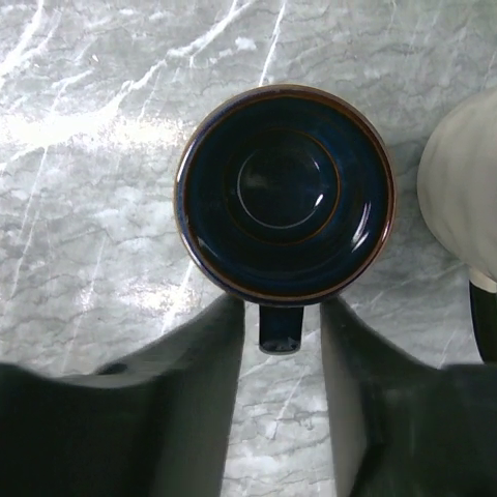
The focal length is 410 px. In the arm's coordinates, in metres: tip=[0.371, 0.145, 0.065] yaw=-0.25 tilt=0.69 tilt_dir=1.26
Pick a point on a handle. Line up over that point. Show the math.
Handle: at (280, 335)
Where the gripper would land: (280, 296)
Gap right in the image ≈ 0.000 m
Gap up in the image ≈ -0.009 m
Image right, in the arm's axes = (cos(yaw), sin(yaw)) = (cos(-0.25), sin(-0.25)) = (0.969, -0.247)
Image up, in the arm's axes = (-sin(yaw), cos(yaw)) = (0.247, 0.969)
Move = gap right · image right + gap up · image up = 0.000 · (0.969, -0.247) + (-0.009) · (0.247, 0.969) = (-0.002, -0.009) m
New position = tip + move = (0.371, 0.145) + (-0.002, -0.009) = (0.369, 0.136) m
Distance to move = √((-0.002)² + (-0.009)²) = 0.009 m
Lined up already (within 0.02 m)? 0.009 < 0.02, so yes
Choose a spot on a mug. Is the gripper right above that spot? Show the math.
Mug: at (284, 199)
Where the gripper would land: (280, 296)
Gap right in the image ≈ 0.002 m
Gap up in the image ≈ 0.035 m
Image right, in the arm's axes = (cos(yaw), sin(yaw)) = (cos(-0.25), sin(-0.25)) = (0.969, -0.247)
Image up, in the arm's axes = (-sin(yaw), cos(yaw)) = (0.247, 0.969)
Move = gap right · image right + gap up · image up = 0.002 · (0.969, -0.247) + 0.035 · (0.247, 0.969) = (0.011, 0.033) m
New position = tip + move = (0.371, 0.145) + (0.011, 0.033) = (0.382, 0.178) m
Distance to move = √(0.011² + 0.033²) = 0.035 m
Lined up (within 0.02 m)? 0.035 ≥ 0.02, so no
